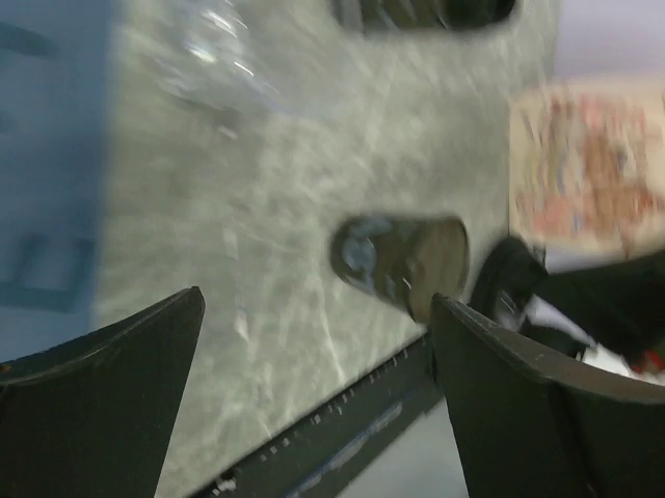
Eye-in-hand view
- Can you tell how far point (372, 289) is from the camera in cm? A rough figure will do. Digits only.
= 32
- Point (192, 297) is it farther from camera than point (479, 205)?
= nope
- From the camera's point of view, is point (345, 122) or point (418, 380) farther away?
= point (418, 380)
